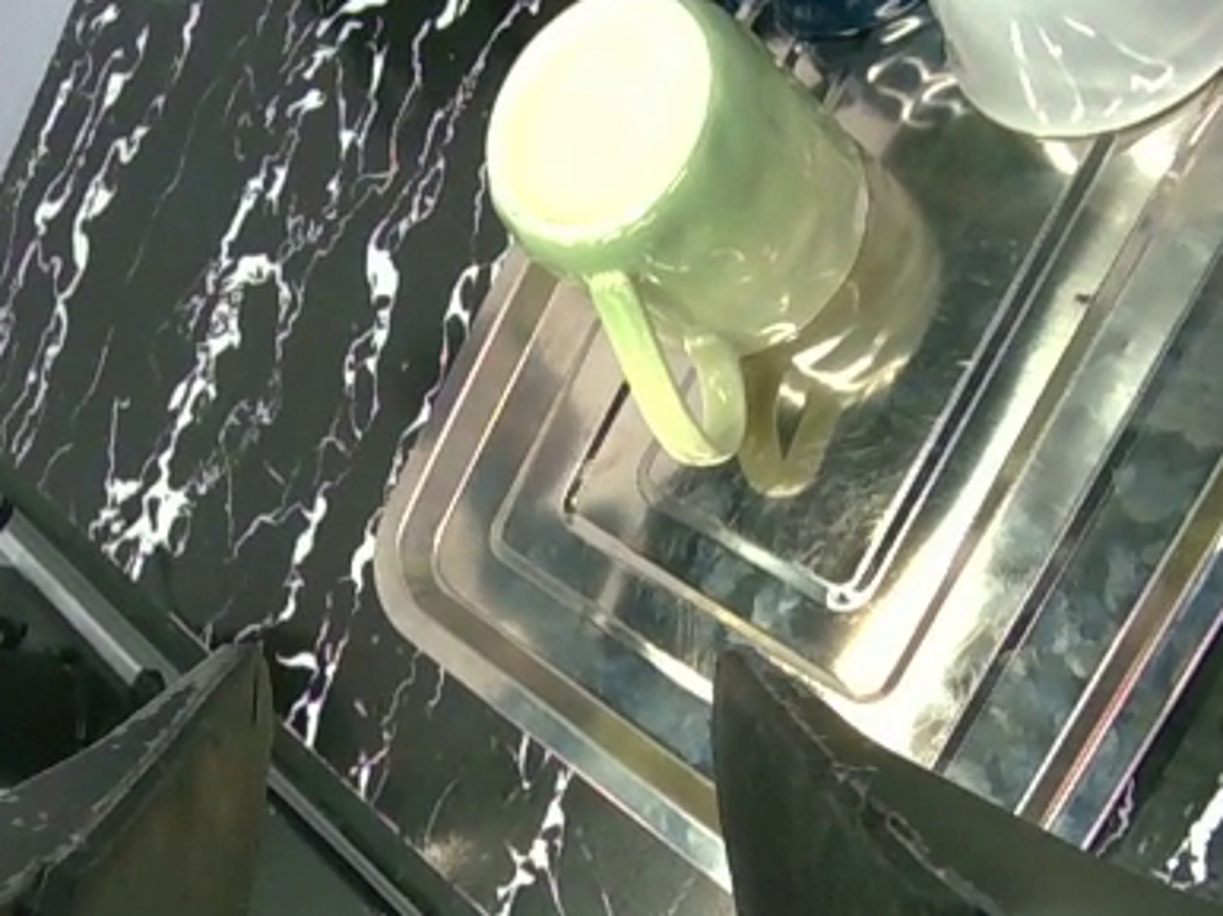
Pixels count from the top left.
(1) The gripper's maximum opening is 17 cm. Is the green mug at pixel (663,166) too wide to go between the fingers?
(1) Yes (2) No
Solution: 2
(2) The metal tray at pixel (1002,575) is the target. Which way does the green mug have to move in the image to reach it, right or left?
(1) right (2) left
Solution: 1
